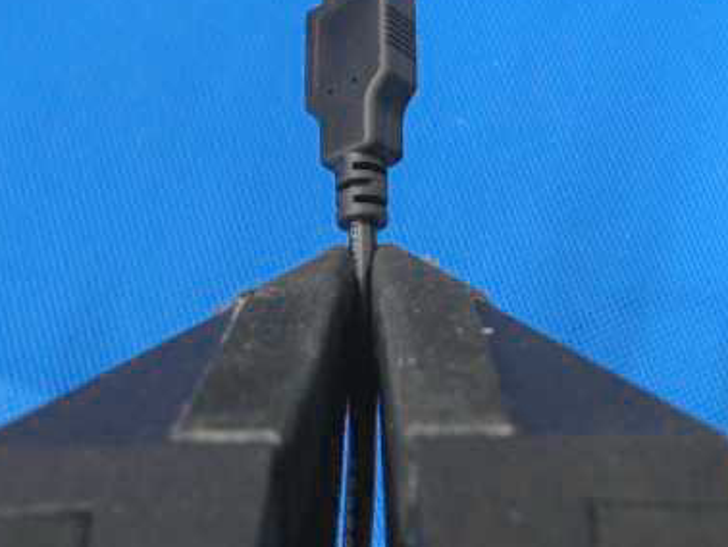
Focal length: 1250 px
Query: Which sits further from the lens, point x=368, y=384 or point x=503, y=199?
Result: Point x=503, y=199.
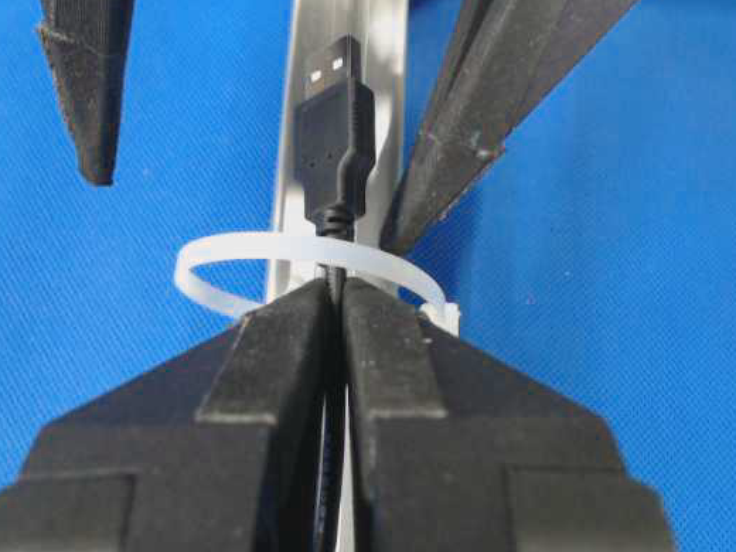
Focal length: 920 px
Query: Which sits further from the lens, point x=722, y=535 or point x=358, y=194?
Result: Point x=722, y=535.
